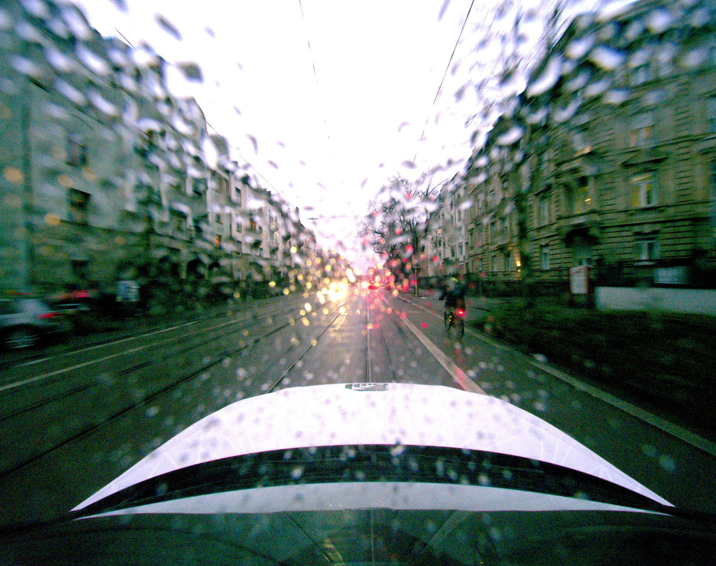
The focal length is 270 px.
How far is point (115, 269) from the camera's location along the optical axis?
18208 mm

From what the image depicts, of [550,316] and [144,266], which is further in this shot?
[144,266]

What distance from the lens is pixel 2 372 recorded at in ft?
23.3

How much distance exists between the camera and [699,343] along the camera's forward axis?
3.59m

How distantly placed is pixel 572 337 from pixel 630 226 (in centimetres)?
1808

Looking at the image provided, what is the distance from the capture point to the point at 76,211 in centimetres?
1615

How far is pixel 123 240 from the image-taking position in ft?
60.9

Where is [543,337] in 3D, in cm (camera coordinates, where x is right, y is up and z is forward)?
(413, -127, 613)

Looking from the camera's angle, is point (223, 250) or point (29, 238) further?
point (223, 250)

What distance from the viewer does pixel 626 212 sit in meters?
17.4

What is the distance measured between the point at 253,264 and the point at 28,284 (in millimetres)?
24923

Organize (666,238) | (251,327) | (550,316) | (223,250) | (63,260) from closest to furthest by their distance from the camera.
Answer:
(550,316), (251,327), (63,260), (666,238), (223,250)

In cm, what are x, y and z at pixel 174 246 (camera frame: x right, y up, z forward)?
(-1477, 273, 2103)

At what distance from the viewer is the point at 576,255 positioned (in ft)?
63.8

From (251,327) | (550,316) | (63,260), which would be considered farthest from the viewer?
(63,260)

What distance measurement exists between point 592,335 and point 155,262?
77.8 feet

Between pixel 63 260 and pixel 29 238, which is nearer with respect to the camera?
pixel 29 238

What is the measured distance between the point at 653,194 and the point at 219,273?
3559cm

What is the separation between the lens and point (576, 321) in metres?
5.83

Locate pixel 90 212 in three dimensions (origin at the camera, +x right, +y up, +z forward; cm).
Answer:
(-1711, 426, 1681)

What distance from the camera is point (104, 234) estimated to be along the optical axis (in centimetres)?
1759

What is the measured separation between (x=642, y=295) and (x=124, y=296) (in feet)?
69.9

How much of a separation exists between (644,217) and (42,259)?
3488cm
